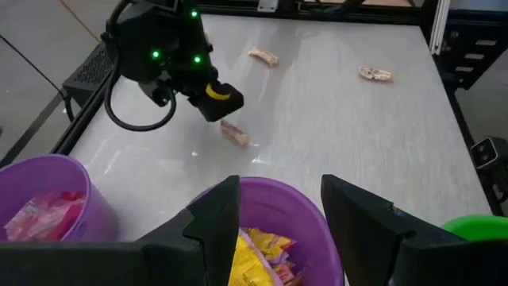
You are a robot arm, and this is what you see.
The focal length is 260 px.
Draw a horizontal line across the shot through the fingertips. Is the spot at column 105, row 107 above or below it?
above
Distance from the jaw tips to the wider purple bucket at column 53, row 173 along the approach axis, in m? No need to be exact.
0.22
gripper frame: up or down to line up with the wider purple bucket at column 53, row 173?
down
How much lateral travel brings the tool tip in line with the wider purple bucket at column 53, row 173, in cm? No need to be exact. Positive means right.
-29
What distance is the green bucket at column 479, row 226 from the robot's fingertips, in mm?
260
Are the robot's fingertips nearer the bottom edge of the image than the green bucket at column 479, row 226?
no
